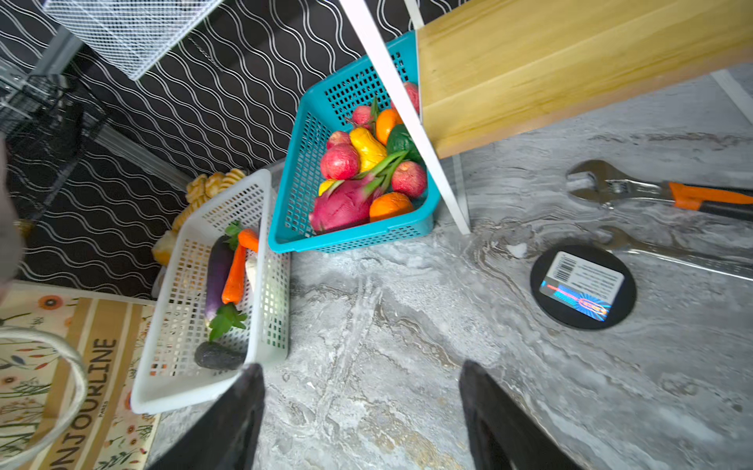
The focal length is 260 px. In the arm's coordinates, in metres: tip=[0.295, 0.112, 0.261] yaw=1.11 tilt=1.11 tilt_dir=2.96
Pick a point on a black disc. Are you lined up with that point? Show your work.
Black disc: pixel (582, 287)
Spot straight below the gripper: (476, 394)
Gap right in the image ≈ 0.124 m
Gap up in the image ≈ 0.081 m
Image right, in the arm's axes = (cos(yaw), sin(yaw)) = (cos(1.11), sin(1.11)) = (0.445, 0.896)
Image up, in the arm's axes = (-sin(yaw), cos(yaw)) = (-0.896, 0.445)
Move = gap right × image right + gap up × image up = 0.124 × (0.445, 0.896) + 0.081 × (-0.896, 0.445) = (-0.017, 0.147) m
Target = tip + move = (0.295, 0.112) + (-0.017, 0.147) = (0.278, 0.259) m
Distance to move = √((-0.017)² + 0.147²) = 0.148 m
Lined up (within 0.02 m)? 0.148 ≥ 0.02, so no
